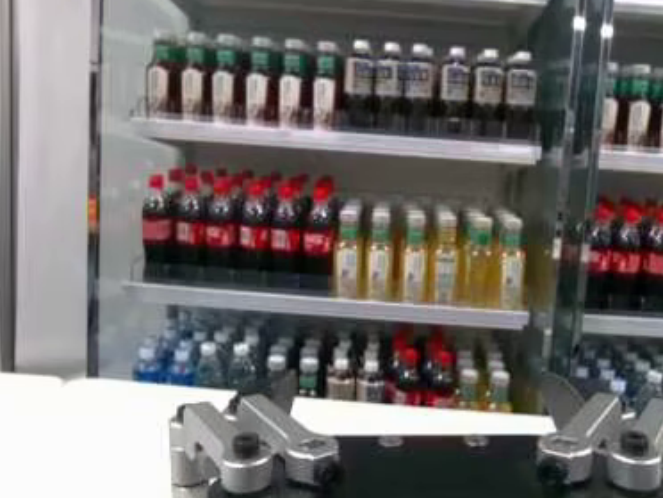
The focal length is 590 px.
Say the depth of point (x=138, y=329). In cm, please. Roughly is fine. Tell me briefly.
Its depth is about 141 cm.
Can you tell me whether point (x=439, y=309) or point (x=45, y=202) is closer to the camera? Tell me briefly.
It looks like point (x=439, y=309) is nearer.
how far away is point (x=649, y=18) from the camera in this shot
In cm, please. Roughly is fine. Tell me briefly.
It's about 122 cm away.
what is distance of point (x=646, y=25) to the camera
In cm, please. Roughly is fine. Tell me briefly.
128 cm or so.
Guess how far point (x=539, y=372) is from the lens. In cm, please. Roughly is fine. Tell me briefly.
Estimated at 116 cm.
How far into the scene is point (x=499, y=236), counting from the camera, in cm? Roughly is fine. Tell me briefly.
Around 127 cm.
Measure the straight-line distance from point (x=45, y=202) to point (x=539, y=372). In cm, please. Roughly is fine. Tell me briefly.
Around 160 cm.
